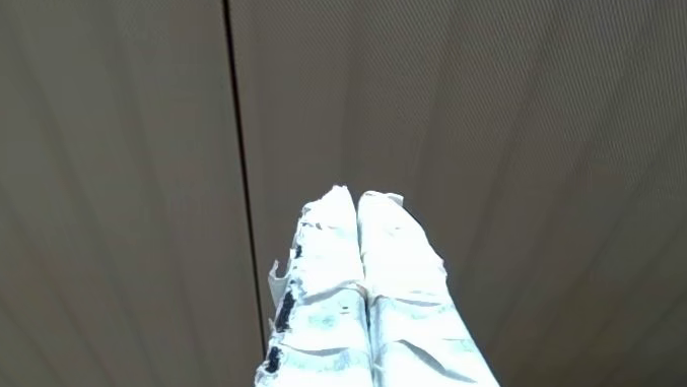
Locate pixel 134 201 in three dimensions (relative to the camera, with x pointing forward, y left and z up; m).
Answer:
(0.392, 0.127, -0.005)

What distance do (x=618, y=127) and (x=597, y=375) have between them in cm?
36.9

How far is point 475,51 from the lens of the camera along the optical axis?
0.326 metres

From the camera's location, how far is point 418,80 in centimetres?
33.7

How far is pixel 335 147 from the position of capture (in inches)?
14.51

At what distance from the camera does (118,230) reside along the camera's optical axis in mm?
412

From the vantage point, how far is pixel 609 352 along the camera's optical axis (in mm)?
618

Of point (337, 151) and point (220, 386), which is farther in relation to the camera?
point (220, 386)

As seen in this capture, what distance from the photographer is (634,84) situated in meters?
0.352

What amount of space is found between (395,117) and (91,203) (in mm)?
188

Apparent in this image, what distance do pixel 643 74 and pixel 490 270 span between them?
7.31 inches

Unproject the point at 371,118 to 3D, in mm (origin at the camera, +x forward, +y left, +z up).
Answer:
(354, -14, 39)

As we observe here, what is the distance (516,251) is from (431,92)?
0.170m

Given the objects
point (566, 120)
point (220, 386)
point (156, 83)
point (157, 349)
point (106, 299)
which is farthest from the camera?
point (220, 386)

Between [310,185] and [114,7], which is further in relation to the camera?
[310,185]

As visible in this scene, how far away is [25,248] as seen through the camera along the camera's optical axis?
0.422 meters

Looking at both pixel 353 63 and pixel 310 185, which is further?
pixel 310 185

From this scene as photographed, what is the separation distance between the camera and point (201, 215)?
40.7cm

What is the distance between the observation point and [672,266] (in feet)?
1.643

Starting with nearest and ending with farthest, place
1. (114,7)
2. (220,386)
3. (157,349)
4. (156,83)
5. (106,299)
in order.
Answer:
(114,7) < (156,83) < (106,299) < (157,349) < (220,386)

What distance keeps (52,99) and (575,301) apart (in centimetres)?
41.2

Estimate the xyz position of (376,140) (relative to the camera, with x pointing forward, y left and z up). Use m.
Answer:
(0.367, -0.017, 0.028)

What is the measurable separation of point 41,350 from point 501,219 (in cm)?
39.4
